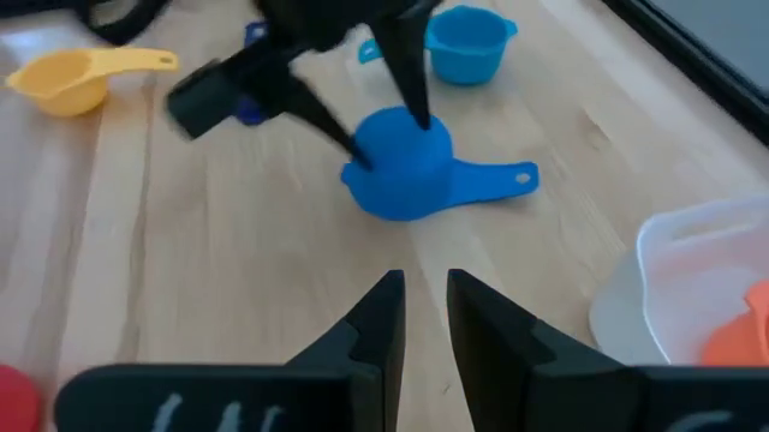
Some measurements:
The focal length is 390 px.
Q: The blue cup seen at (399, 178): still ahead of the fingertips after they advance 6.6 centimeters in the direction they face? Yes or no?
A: Yes
